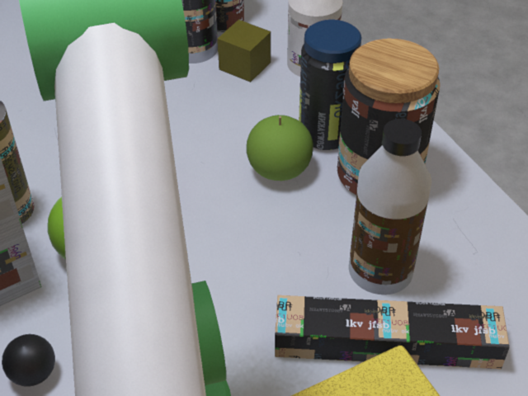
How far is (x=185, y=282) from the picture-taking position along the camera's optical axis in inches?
14.87

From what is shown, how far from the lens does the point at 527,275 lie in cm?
77.9

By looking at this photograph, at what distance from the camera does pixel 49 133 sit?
91.7cm

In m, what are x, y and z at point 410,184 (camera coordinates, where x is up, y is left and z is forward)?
(0.011, -0.118, 0.672)

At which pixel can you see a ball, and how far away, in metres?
(28, 360), 0.671 metres

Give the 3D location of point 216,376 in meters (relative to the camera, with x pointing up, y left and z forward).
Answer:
(-0.123, 0.033, 0.574)

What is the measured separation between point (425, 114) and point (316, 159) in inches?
6.17

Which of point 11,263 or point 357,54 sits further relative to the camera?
point 357,54

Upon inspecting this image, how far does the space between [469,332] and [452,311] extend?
0.024 m

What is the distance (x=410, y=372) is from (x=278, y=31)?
0.529m

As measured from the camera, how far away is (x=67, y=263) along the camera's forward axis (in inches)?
15.22

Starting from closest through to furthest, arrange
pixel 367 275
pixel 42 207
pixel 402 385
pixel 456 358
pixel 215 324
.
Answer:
pixel 215 324
pixel 402 385
pixel 456 358
pixel 367 275
pixel 42 207

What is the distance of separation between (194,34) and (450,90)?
1.291 meters

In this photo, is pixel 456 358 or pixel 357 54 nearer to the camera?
pixel 456 358

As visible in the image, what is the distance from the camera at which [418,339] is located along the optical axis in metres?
0.689

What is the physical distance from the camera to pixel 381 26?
7.637 feet

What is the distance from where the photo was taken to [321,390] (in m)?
0.650

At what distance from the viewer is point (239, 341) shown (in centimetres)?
72.9
